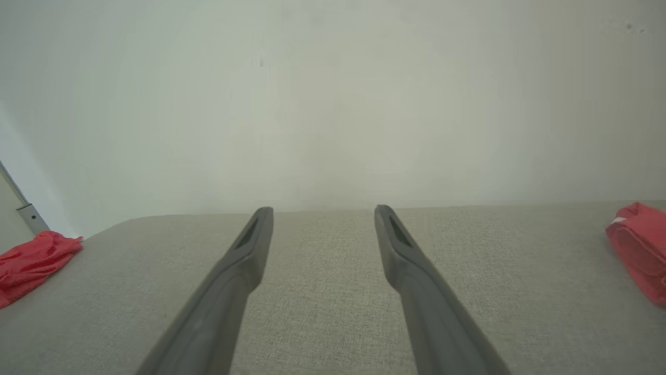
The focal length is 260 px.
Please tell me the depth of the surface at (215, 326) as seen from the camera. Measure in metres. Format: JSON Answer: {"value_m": 0.063}
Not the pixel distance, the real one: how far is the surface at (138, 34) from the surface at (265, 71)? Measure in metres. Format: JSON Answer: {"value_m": 0.309}
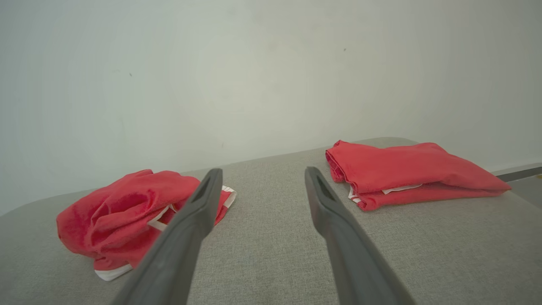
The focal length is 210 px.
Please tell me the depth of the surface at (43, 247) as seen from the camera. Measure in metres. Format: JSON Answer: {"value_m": 0.303}
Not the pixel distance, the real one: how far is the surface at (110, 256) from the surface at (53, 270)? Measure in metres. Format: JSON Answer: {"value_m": 0.126}
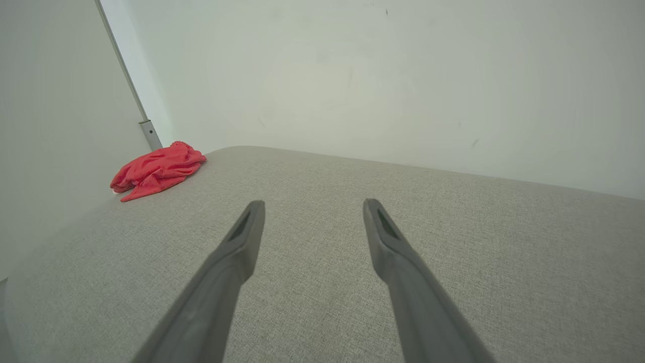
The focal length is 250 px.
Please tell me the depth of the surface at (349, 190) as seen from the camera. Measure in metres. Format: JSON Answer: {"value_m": 0.344}
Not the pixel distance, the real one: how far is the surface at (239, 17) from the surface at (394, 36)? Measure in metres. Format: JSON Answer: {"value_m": 0.424}
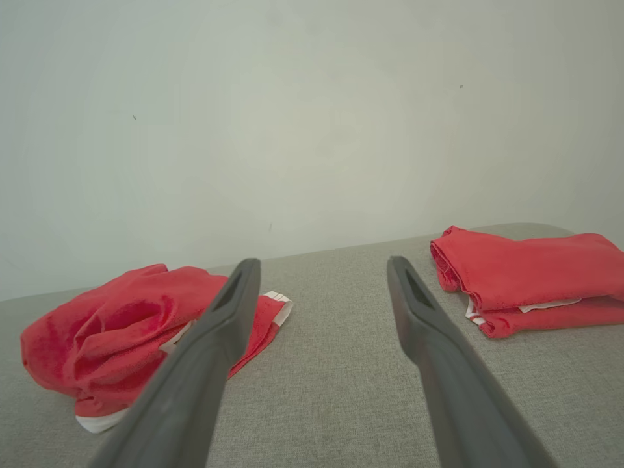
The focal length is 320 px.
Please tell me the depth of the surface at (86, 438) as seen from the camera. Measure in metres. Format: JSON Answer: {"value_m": 0.237}
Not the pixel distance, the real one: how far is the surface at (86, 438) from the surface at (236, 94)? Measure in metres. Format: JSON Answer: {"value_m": 0.516}
